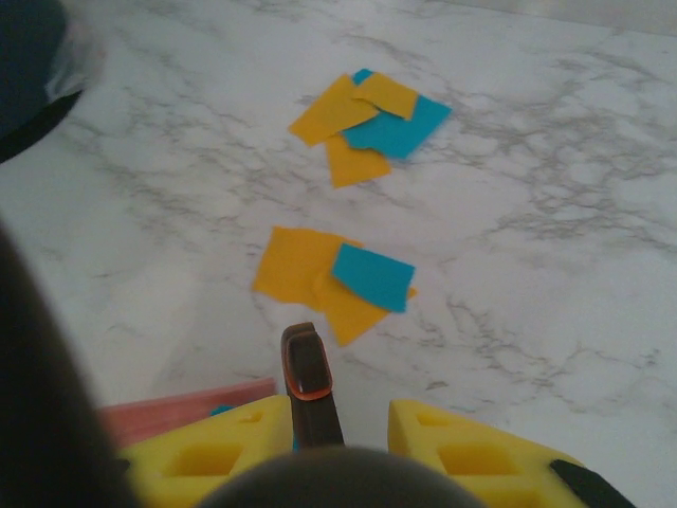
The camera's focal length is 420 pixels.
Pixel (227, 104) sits three hundred sixty-two millimetres from the camera.
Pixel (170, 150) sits three hundred thirty-eight millimetres from the camera.
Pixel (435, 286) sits two hundred ninety-eight millimetres from the camera.
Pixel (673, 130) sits three hundred seventy-one millimetres from the camera.
